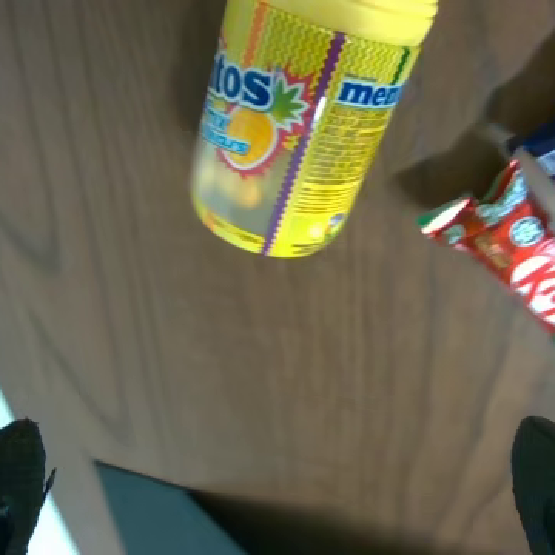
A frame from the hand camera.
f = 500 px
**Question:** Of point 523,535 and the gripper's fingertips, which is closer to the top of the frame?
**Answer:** the gripper's fingertips

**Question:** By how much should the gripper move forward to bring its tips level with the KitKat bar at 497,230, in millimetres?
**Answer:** 88 millimetres

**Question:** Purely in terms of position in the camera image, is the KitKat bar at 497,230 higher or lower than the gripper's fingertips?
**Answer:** higher

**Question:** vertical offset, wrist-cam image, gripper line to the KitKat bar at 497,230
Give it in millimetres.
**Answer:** 15 millimetres up

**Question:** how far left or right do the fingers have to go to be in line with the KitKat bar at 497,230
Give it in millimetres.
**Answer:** 75 millimetres to the right

